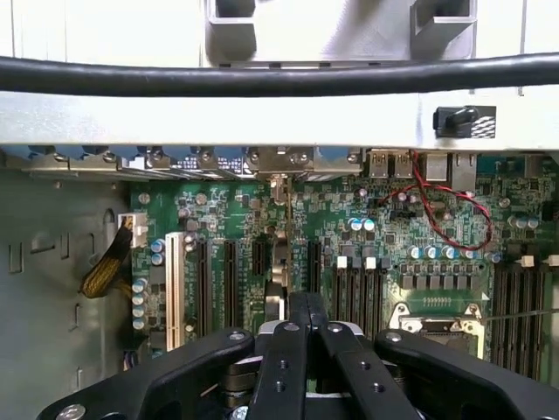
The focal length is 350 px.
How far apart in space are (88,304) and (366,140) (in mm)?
199

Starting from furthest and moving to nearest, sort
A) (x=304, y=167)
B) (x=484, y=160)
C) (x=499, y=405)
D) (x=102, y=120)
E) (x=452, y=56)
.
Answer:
1. (x=452, y=56)
2. (x=484, y=160)
3. (x=304, y=167)
4. (x=102, y=120)
5. (x=499, y=405)

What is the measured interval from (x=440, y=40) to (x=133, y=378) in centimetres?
28.6

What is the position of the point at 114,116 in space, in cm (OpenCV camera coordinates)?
(-4.8, -2.9, 10.0)

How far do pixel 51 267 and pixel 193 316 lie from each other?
0.354 feet

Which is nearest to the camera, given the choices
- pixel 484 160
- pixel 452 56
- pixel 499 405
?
pixel 499 405

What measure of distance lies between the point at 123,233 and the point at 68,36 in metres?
0.167

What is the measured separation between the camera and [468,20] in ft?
0.748

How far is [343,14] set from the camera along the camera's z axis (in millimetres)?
262

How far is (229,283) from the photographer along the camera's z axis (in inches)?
9.92

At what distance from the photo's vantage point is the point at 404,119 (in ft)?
0.339

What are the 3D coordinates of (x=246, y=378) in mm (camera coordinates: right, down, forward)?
(-9, 47, 99)

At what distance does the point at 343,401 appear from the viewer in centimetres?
7.9

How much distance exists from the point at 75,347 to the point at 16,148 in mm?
127

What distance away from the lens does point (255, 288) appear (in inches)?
10.20

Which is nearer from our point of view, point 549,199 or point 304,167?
point 304,167

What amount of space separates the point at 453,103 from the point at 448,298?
20.0 cm

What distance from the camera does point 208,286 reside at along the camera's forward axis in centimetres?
25.4

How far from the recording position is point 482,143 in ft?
0.346

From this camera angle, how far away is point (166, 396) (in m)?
0.083

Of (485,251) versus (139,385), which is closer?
(139,385)

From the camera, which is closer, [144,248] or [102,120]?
[102,120]

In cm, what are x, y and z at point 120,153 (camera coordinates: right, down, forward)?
(-6.2, -2.4, 13.3)
